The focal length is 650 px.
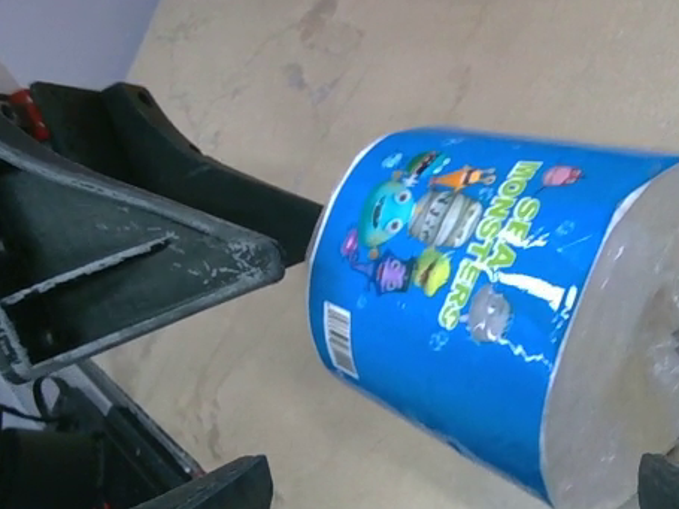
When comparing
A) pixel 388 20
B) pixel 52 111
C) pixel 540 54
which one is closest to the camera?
pixel 52 111

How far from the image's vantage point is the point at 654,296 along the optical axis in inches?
6.51

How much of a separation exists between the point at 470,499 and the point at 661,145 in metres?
0.171

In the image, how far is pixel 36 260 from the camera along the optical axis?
21.8 cm

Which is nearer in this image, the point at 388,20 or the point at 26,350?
the point at 26,350

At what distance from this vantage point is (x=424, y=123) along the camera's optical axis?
36.2 centimetres

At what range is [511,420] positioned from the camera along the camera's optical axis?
15.5cm

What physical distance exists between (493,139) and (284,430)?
23.1cm

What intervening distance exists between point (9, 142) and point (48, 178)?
13 millimetres

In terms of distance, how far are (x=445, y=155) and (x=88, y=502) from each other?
0.380 metres

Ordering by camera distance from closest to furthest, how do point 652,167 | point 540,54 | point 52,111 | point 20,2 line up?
point 652,167 → point 52,111 → point 540,54 → point 20,2

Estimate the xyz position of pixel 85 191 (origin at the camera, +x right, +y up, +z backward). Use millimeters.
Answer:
(-72, 18, -205)

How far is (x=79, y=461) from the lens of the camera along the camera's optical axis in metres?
0.460

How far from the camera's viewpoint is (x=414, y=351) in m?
0.180

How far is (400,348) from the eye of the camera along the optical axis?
7.27 inches

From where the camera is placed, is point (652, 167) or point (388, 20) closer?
point (652, 167)

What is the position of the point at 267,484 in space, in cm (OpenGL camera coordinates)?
(-1.5, -5.1, -14.5)

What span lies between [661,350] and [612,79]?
15.2cm

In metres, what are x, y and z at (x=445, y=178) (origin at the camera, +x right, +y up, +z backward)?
(0.031, 0.022, -0.190)

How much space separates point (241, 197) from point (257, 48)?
272mm

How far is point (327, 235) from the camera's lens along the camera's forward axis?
0.214m

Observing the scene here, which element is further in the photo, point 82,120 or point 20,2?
point 20,2

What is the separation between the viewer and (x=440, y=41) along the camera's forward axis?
37.3 cm
